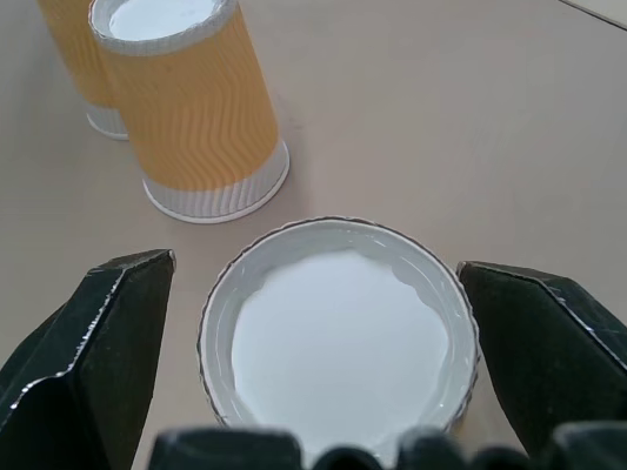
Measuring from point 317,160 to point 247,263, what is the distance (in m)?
0.138

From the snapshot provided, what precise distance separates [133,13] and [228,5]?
0.034 meters

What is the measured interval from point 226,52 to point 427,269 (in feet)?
0.375

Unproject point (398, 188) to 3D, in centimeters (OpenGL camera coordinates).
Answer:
(3.8, 2.1, -21.5)

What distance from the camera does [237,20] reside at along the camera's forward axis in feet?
0.550

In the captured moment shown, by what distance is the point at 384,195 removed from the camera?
21.3cm

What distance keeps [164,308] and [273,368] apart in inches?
1.31

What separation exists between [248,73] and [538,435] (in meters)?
0.152

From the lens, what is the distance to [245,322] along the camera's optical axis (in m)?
0.091

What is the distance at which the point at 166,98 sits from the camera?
16.6 cm

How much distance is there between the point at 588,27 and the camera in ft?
0.903

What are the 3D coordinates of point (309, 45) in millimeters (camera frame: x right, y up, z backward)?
(-2, 115, -285)

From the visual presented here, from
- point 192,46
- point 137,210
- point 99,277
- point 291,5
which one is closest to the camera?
point 99,277

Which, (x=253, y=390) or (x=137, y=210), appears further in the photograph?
(x=137, y=210)

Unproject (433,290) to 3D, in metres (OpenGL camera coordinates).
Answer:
(0.023, -0.011, -0.091)

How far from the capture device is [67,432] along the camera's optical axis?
0.192 ft

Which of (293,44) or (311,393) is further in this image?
(293,44)

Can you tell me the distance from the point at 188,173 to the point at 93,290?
12.7 cm

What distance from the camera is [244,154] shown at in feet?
0.635

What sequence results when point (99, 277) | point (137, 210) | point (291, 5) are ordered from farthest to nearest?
point (291, 5)
point (137, 210)
point (99, 277)

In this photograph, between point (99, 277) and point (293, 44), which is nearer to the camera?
point (99, 277)

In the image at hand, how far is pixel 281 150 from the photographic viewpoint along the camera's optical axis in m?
0.219

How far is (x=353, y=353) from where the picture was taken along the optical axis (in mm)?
87
